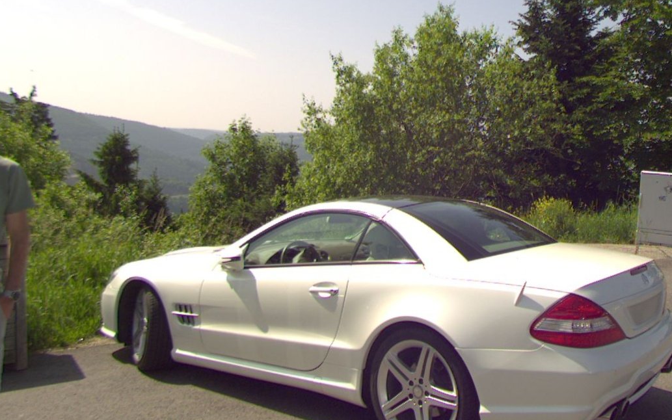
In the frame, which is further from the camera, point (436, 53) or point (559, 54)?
point (559, 54)

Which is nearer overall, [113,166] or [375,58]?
[375,58]

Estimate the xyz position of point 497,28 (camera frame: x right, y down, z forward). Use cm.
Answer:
(462, -500, 1789)

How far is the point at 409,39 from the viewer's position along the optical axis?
1729 centimetres

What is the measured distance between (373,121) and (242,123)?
13250mm

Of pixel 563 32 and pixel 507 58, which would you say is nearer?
pixel 507 58

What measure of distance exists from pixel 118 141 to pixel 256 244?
32.0 metres

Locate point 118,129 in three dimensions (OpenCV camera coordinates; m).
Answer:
(-11.08, -4.03, 34.65)

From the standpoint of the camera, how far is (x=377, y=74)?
17.5 meters

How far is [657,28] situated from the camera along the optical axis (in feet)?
54.8

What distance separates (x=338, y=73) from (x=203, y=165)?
14.4 metres

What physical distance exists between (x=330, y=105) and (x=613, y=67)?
8377mm

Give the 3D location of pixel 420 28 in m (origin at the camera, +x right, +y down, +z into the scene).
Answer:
(2.35, -4.88, 17.58)

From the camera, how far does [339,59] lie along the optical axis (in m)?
17.3

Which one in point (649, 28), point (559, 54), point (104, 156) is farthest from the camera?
point (104, 156)

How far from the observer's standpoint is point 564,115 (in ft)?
56.3

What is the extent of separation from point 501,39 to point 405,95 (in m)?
3.49

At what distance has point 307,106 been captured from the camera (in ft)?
63.1

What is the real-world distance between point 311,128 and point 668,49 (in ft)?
35.4

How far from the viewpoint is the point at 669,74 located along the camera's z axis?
16.5m

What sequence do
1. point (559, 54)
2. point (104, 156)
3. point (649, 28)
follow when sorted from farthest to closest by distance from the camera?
point (104, 156), point (559, 54), point (649, 28)

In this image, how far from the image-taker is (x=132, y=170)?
1417 inches

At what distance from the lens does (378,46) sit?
56.1 ft
